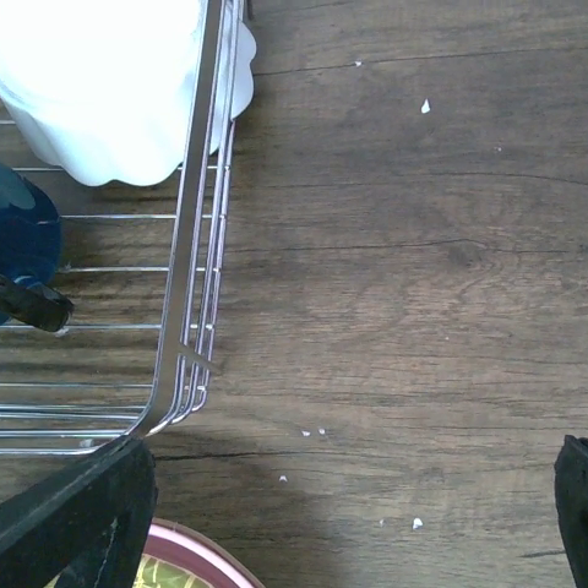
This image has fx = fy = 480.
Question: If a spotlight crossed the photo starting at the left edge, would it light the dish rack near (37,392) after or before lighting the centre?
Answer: Before.

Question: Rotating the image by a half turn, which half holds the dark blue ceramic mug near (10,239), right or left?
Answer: Right.

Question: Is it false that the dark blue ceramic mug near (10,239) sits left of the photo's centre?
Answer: No.

